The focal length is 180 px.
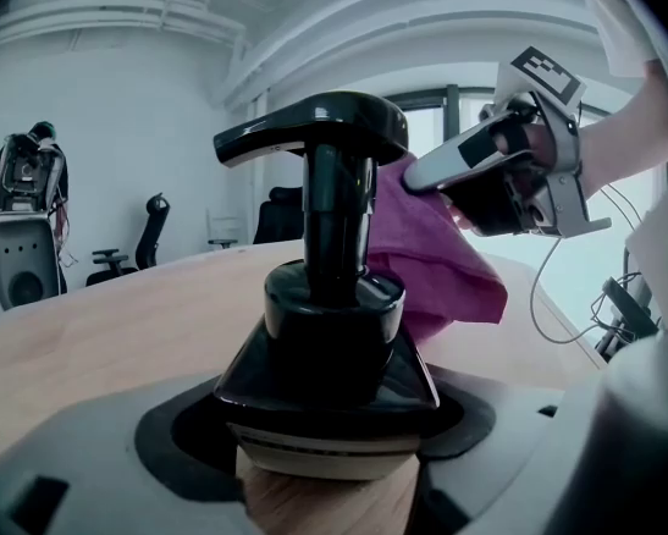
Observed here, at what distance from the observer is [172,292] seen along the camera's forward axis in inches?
8.62

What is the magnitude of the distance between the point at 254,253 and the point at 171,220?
66.10 inches

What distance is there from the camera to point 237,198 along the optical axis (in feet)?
6.096

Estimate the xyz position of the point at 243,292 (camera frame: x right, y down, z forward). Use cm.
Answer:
(-12.6, 3.5, 23.8)

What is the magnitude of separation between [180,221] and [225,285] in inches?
72.49

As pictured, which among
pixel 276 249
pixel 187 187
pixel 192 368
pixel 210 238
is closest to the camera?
pixel 192 368

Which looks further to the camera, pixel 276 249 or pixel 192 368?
pixel 276 249

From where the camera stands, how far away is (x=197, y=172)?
145.6cm

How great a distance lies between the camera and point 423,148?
117.3cm

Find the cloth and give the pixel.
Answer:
(435, 254)

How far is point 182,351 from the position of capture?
122 mm

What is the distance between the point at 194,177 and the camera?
1451 mm

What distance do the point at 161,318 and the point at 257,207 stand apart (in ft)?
5.788

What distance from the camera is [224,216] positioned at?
178.7cm

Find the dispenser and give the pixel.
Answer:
(330,316)

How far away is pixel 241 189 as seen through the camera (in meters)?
1.862

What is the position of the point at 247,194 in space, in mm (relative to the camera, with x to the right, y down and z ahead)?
(-882, -761, 1723)

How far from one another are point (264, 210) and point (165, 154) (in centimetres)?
114.2

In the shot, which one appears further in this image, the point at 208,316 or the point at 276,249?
the point at 276,249
